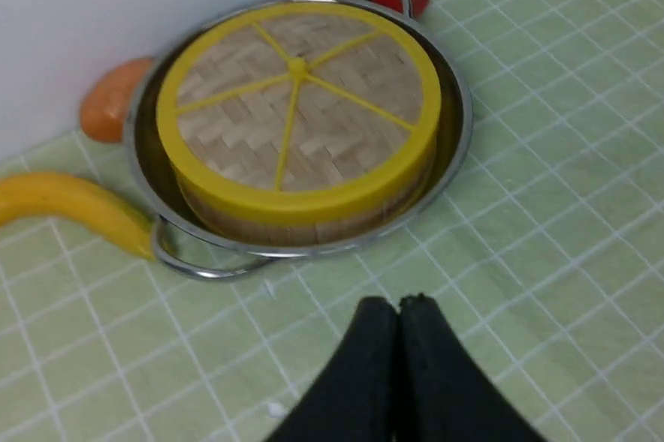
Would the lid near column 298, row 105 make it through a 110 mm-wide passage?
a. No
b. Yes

a.

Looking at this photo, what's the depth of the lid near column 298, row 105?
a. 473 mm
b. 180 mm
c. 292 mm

a.

